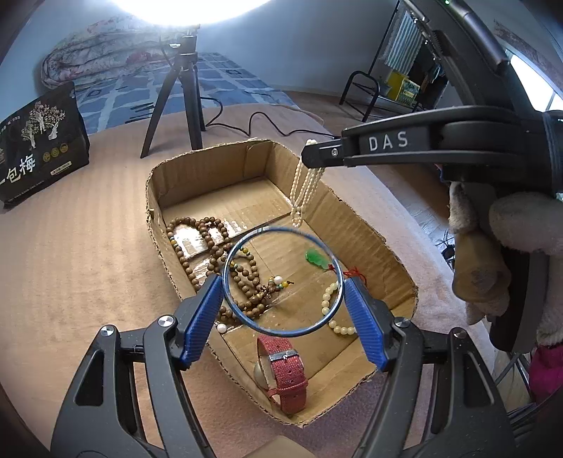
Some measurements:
- Can you measure the point at (398, 77) to the point at (279, 77)? I need it in cm.
- 111.0 cm.
- Give the depth of the point at (180, 260) relative to the camera. I need it in cm.
- 19.4 cm.
- How far back from the point at (457, 135) is the point at (398, 77) along the optical axis? I need it in cm.
- 141.9 cm.
- Need to know how much deeper the point at (279, 77) is than the point at (364, 276). I need it in cm.
- 127.8 cm.
